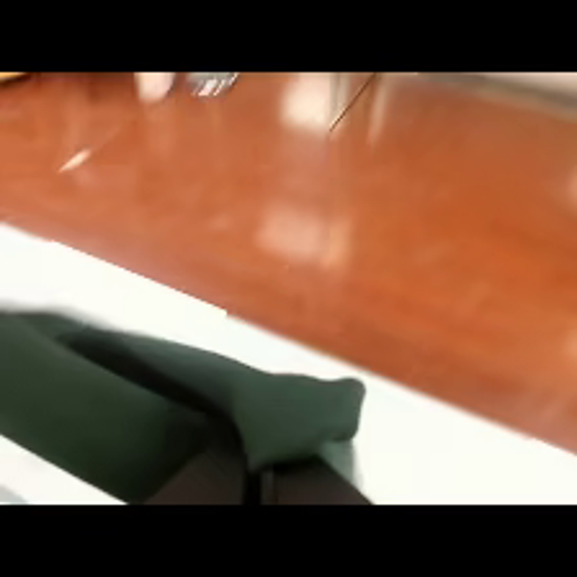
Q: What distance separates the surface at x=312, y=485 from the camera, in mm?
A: roughly 140 millimeters
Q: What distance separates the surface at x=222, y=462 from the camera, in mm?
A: roughly 155 millimeters
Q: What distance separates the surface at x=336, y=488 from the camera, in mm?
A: roughly 138 millimeters
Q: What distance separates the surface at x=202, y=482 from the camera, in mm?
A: roughly 140 millimeters
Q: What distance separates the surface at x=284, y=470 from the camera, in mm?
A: roughly 153 millimeters
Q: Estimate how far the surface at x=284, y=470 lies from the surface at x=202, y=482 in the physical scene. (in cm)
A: roughly 2.4 centimeters
